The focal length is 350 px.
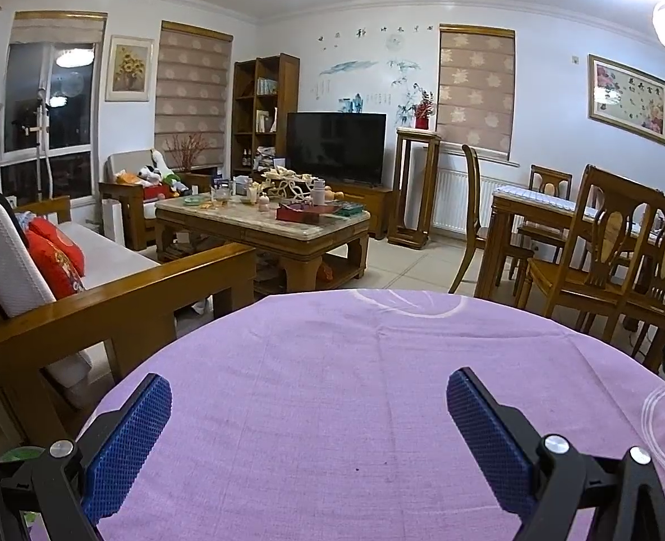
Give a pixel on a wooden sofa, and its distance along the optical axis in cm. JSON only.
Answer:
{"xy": [104, 308], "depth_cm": 73.4}

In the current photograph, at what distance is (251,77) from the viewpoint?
13.047 ft

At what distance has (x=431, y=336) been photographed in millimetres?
381

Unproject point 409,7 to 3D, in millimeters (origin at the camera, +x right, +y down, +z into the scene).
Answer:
(942, -3000, 3059)

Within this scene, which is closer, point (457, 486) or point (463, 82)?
point (457, 486)

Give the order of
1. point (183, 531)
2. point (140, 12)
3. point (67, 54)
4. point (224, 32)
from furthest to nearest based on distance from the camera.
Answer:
point (224, 32) > point (140, 12) > point (67, 54) > point (183, 531)

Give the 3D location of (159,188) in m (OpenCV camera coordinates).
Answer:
(-1.611, -0.785, 2.909)

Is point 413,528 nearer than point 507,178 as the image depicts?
Yes

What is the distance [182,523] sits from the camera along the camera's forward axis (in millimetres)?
148

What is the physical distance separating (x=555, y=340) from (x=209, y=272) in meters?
0.909

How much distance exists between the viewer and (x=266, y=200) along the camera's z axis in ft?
7.390

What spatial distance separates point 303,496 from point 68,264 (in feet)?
3.637

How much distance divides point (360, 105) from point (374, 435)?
4083 mm

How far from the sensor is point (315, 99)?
3990 mm

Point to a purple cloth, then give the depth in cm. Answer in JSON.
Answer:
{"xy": [317, 466], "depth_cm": 20.9}

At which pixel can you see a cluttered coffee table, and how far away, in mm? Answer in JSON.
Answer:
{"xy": [261, 230], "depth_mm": 1886}

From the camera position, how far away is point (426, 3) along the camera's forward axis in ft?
9.652

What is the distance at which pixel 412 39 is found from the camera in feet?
10.495

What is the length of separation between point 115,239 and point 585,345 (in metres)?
3.248

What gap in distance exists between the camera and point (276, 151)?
4065mm
